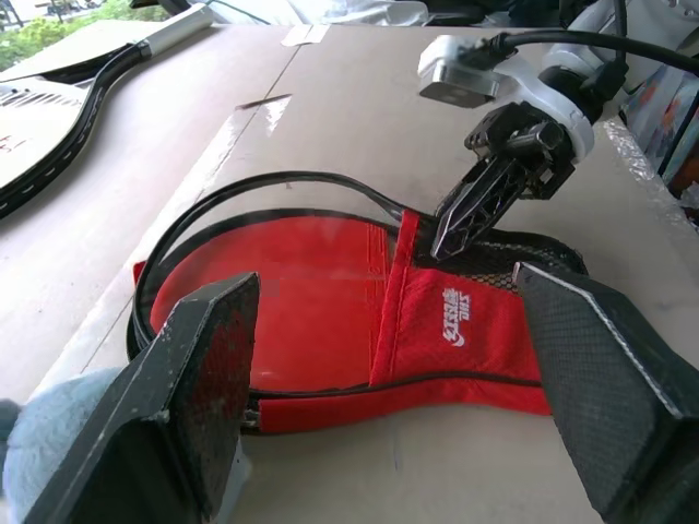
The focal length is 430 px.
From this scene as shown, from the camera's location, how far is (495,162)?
24.7 cm

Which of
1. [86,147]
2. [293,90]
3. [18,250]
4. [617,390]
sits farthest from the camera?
[293,90]

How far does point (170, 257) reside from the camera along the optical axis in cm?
28.3

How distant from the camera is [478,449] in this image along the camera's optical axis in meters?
0.203

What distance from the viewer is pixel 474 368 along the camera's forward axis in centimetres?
22.0

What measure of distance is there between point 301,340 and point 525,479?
0.127 m

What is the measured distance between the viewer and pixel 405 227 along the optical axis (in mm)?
281

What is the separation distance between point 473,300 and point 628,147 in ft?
0.879

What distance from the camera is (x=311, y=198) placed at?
0.338 metres

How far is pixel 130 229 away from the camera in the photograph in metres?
0.320

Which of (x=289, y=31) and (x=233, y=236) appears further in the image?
(x=289, y=31)

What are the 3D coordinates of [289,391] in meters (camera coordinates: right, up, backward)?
(-0.029, -0.063, -0.215)

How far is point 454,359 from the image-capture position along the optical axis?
224 mm

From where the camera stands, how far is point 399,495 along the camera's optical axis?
18.8 cm

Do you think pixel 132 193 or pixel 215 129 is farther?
pixel 215 129

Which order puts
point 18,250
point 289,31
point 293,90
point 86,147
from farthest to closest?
1. point 289,31
2. point 293,90
3. point 86,147
4. point 18,250

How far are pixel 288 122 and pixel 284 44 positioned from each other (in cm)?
23.9

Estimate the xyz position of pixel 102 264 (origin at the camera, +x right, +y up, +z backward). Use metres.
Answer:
(-0.169, 0.000, -0.294)

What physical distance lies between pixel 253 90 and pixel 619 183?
1.264ft

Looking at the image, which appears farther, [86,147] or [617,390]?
[86,147]

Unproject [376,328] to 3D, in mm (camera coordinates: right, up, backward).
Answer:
(15, -35, -241)

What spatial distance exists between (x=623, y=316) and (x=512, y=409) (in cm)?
16.5
